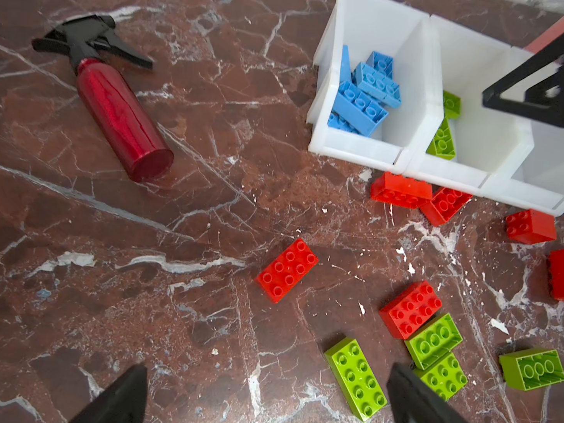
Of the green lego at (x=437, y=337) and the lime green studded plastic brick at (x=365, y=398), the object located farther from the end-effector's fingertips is the green lego.
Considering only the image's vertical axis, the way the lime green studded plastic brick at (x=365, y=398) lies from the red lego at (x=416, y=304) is down.
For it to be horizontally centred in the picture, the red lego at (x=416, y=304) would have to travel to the left.
